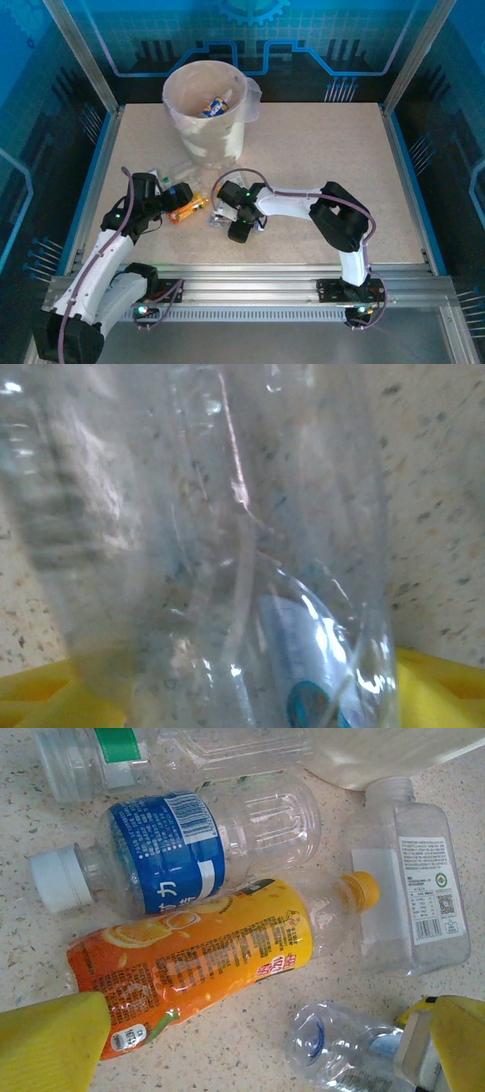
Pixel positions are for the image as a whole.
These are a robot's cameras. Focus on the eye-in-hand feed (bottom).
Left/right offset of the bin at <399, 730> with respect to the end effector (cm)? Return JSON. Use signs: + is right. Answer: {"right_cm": 8.4}
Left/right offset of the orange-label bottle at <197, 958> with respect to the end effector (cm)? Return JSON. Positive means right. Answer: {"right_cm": -3.5}
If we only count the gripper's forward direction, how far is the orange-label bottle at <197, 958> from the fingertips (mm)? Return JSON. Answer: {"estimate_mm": 61}
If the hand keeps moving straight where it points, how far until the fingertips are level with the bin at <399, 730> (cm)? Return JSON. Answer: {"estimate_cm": 17.2}
